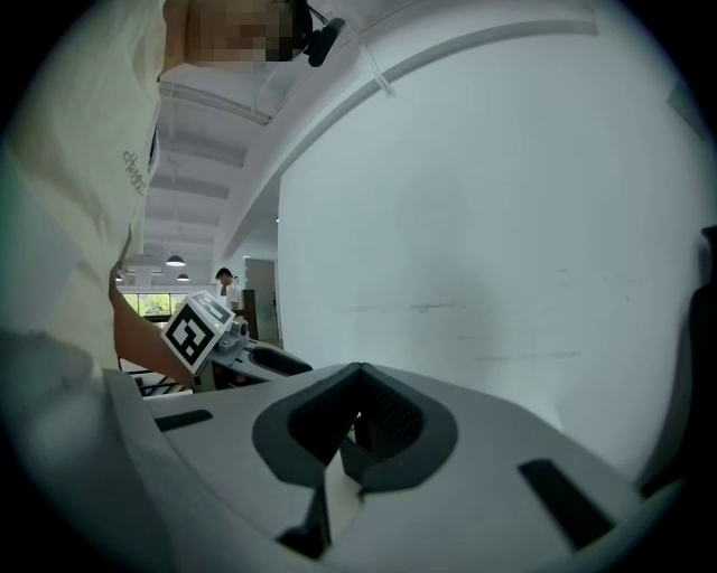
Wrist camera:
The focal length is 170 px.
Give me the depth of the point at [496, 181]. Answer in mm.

Approx. 331 mm

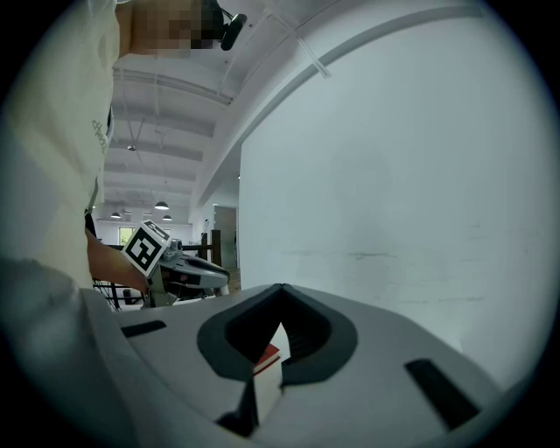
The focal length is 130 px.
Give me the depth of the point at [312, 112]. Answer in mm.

Approx. 554 mm

